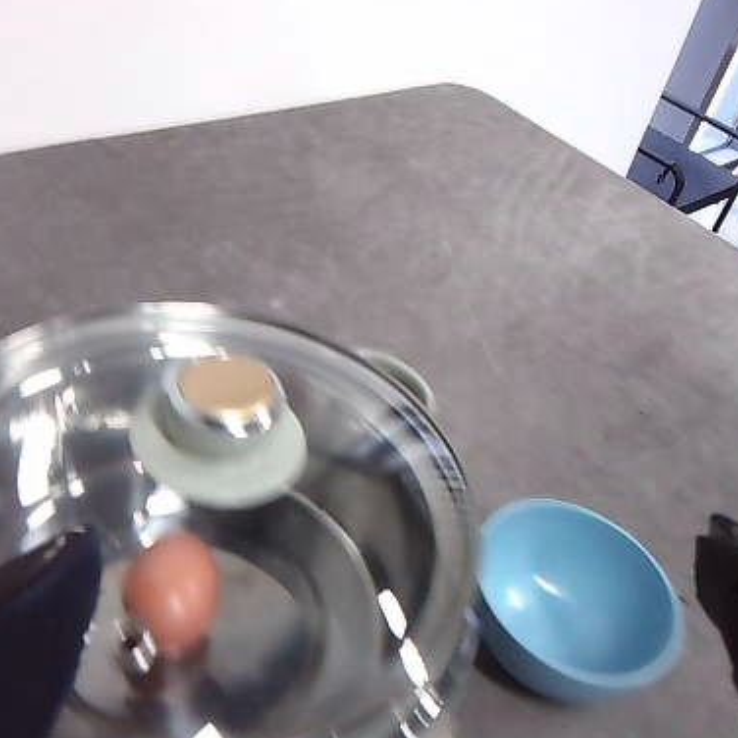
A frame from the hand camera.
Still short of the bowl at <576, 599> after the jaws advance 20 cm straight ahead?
yes
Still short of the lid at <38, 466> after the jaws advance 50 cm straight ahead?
no
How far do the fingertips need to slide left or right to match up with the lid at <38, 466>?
Measured sideways from the fingers, the position of the lid at <38, 466> is 0.170 m to the left.
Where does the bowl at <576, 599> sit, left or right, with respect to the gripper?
The bowl at <576, 599> lies to the gripper's right.
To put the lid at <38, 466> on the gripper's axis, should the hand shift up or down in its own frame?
In gripper coordinates, the vertical direction toward the lid at <38, 466> is down.
